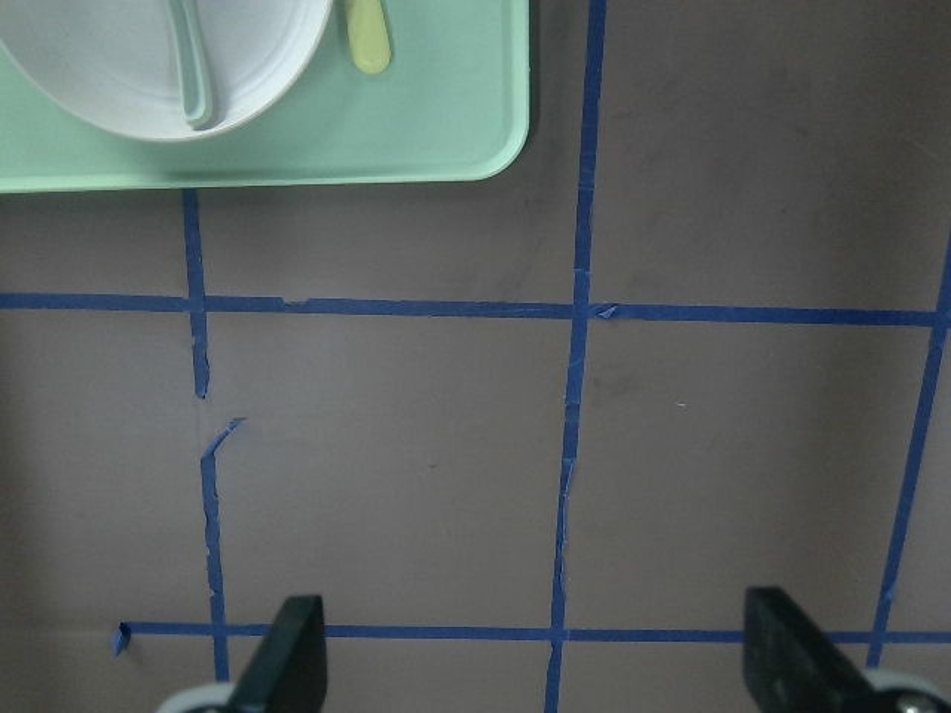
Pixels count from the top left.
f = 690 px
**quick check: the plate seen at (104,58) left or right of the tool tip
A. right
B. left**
B

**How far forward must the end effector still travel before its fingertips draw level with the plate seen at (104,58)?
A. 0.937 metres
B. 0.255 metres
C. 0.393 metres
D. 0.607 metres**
B

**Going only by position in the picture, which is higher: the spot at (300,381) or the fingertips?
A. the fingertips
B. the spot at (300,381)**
B

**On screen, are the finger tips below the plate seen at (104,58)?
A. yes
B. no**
A

